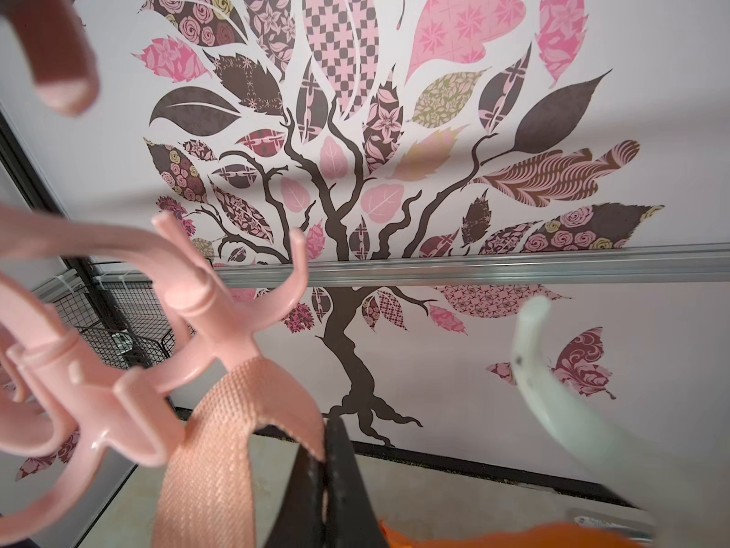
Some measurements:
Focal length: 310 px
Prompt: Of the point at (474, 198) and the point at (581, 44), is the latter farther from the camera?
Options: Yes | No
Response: No

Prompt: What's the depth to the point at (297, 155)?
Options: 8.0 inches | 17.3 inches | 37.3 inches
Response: 17.3 inches

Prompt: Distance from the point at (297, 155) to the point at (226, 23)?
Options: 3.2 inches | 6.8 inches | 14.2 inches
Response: 6.8 inches

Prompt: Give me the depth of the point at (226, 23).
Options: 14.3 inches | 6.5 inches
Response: 14.3 inches

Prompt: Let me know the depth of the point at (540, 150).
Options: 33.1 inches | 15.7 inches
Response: 15.7 inches

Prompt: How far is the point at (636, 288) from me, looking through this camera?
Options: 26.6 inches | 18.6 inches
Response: 18.6 inches

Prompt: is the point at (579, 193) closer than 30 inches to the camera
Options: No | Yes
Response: Yes

